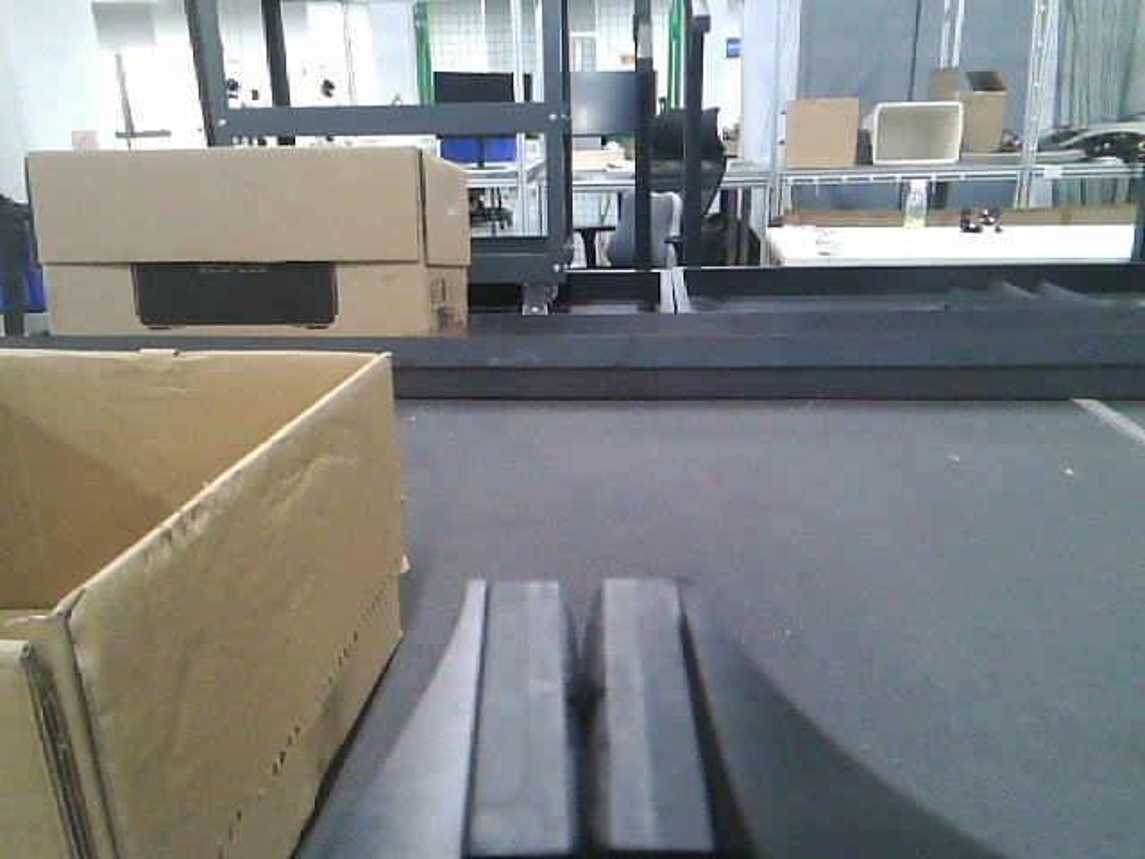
Q: Compute the real length of the carton at pixel (340, 240). (Unit: millimeters)
A: In the real world, the longest dimension of the carton at pixel (340, 240) is about 514 millimetres.
Q: Edge to edge, how wide is the carton at pixel (340, 240)? (Unit: millimeters)
A: The breadth of the carton at pixel (340, 240) is about 221 millimetres.
